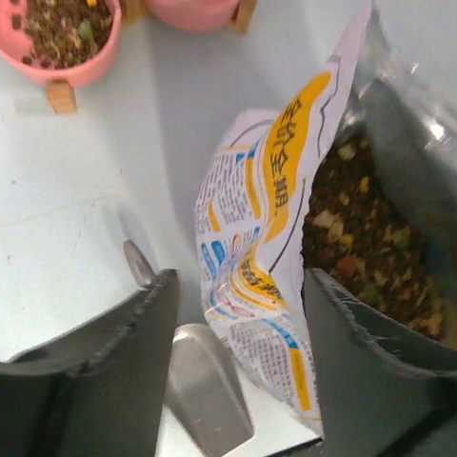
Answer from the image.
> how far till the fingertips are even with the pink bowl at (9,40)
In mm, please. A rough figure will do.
321mm
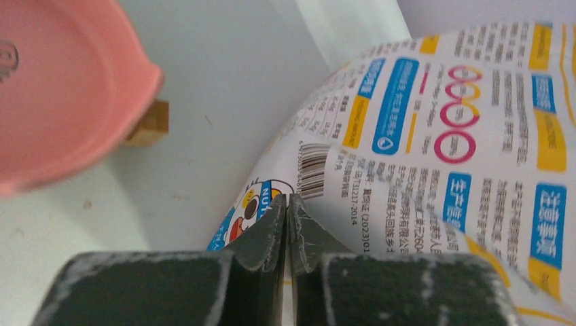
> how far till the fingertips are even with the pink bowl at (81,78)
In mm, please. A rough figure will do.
60mm
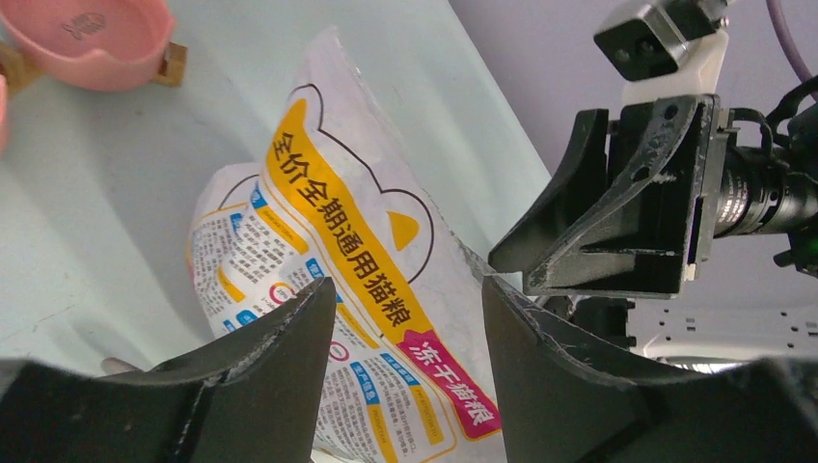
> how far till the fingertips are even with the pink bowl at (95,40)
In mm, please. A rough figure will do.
303mm
